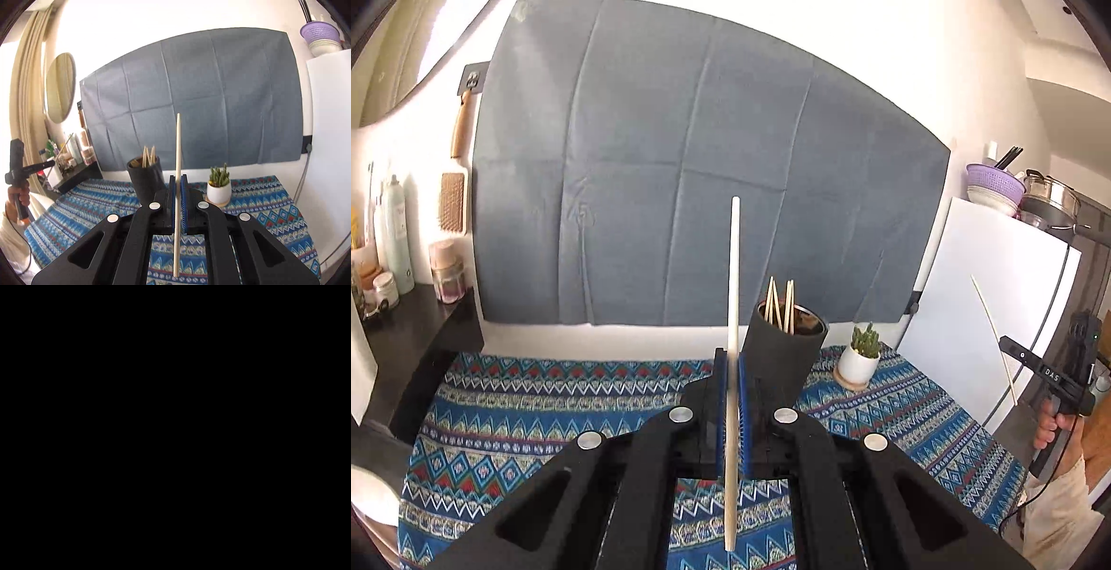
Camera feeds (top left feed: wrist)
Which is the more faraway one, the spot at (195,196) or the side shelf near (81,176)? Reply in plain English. I think the side shelf near (81,176).
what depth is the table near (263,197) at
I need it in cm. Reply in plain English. 34.8 centimeters or so.
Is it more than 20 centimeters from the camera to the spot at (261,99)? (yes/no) yes
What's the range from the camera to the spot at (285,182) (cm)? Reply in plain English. I'd estimate 49.8 centimeters.
